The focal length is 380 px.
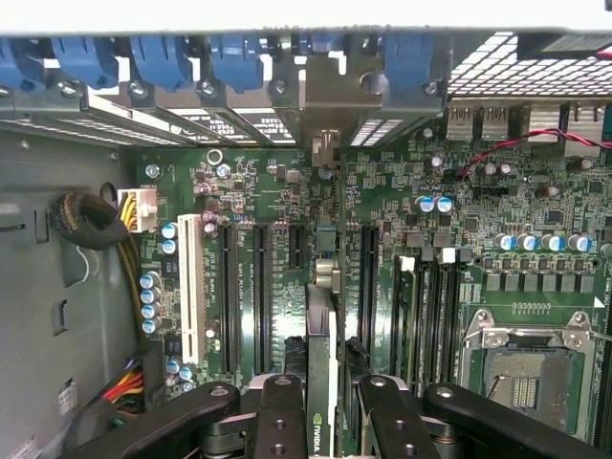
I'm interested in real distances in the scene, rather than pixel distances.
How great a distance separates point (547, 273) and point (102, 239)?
235 mm

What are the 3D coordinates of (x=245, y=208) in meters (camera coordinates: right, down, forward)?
(-0.035, -0.014, 0.218)

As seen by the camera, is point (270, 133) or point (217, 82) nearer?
point (217, 82)

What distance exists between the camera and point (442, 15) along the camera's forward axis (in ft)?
0.199

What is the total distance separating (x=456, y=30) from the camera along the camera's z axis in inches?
2.43

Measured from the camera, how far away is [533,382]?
0.724ft

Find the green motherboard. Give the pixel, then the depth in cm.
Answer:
(402, 191), 21.2 cm

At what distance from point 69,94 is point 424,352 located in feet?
0.689

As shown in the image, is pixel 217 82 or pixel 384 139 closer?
pixel 217 82

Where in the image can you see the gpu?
[321,336]

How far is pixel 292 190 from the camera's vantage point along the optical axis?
21.6cm

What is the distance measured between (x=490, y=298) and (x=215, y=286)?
0.161m

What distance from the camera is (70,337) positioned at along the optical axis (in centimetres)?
17.6

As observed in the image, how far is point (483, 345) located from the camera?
21.7cm

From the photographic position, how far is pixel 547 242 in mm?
206

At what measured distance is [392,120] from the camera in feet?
0.389

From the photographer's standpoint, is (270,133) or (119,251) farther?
(119,251)

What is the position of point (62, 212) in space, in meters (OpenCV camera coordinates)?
(-0.103, -0.009, 0.158)

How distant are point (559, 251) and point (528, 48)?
0.171 metres
